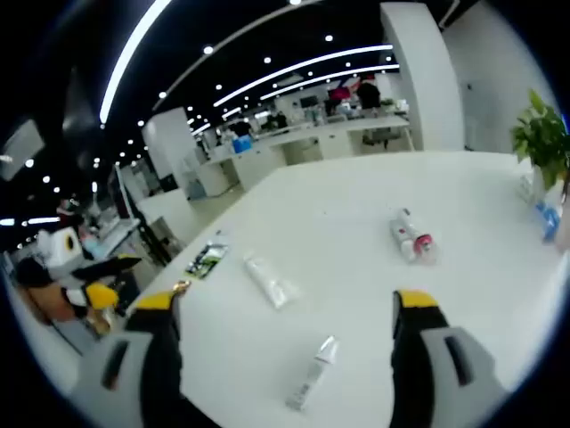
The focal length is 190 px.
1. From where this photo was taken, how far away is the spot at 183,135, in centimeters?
~405.7 cm
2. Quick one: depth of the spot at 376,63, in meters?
~3.970 m
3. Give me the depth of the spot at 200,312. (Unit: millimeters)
~351 mm
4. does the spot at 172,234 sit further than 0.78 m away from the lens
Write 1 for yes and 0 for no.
1
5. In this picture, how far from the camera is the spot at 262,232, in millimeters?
~578 mm
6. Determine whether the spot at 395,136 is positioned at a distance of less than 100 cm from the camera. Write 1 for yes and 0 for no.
0
